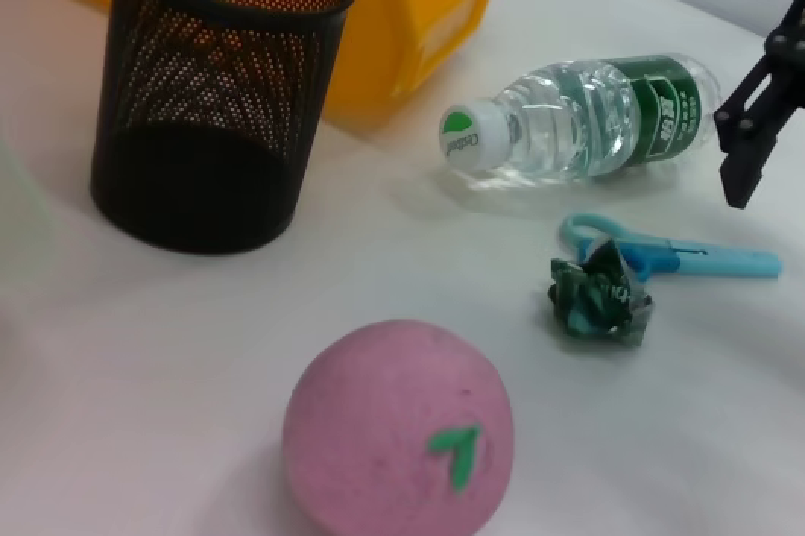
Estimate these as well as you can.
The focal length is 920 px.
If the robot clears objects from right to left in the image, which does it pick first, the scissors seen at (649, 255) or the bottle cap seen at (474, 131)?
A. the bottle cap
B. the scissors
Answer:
B. the scissors
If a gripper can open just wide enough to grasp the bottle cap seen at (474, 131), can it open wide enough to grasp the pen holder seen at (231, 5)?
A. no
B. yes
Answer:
A. no
